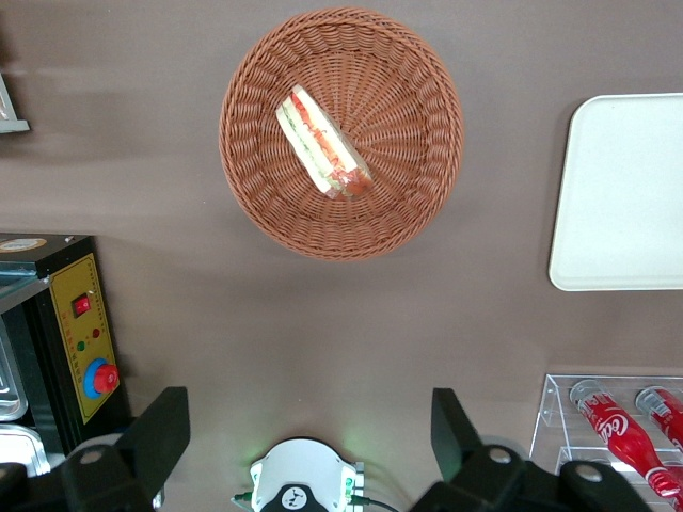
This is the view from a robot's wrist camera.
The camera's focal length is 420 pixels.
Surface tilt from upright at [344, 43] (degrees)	30
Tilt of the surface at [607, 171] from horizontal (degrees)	0
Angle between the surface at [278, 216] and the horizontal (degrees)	57
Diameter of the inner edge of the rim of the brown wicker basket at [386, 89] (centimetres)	27.3
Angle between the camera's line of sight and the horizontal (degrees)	70
